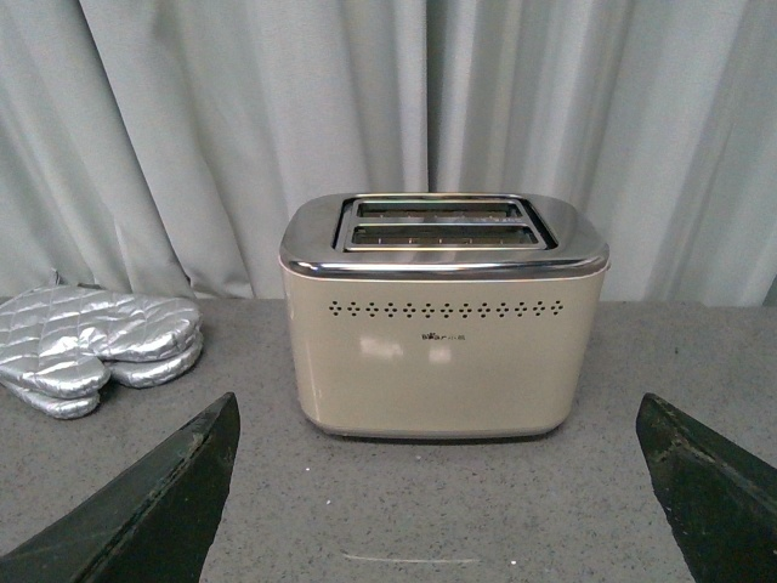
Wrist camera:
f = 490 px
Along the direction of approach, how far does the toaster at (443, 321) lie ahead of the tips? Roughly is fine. 22 centimeters
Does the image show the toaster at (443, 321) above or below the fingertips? Above
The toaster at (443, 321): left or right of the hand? Right
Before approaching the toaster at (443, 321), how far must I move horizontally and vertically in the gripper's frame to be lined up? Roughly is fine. 3 centimeters to the right, 12 centimeters down
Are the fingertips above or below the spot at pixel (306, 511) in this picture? Above
